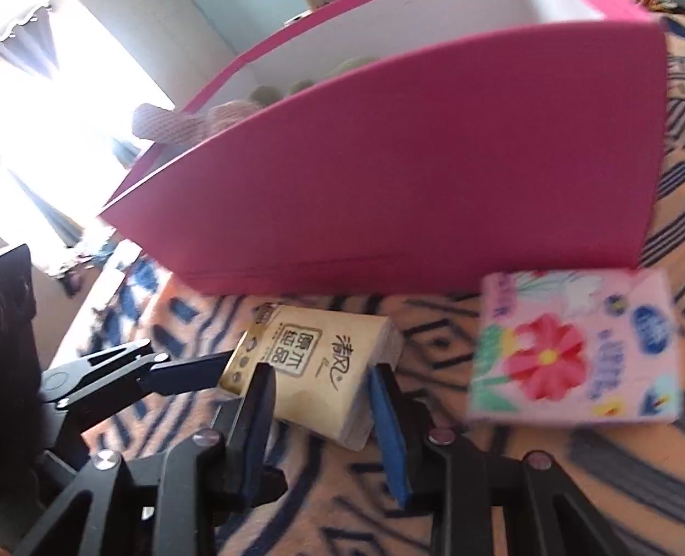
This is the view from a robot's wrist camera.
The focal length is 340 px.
(1) Going by depth from the camera, is the spot at [296, 208] the nearer one relative to the spot at [453, 440]? Write 1 for yes and 0 for no.
Solution: 0
(2) What distance is the spot at [292, 274] from the camera at?
Solution: 6.9 inches
(3) I need to know which is nearer the camera, the spot at [213, 103] or the spot at [324, 385].
Solution: the spot at [324, 385]
(4) Between the spot at [312, 378] and the spot at [208, 230], how much farther out is the latter?
Solution: 1.2 inches
